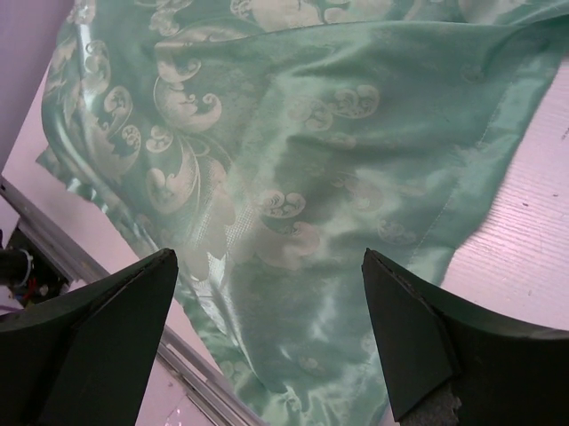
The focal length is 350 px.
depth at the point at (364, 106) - 30.0 centimetres.
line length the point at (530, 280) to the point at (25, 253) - 73.3 centimetres.
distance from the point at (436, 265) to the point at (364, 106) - 15.6 centimetres.
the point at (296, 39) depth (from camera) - 31.9 centimetres.
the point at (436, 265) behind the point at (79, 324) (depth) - 23.6 centimetres.
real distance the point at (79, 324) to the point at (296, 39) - 31.2 centimetres.
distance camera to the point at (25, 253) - 60.6 centimetres.
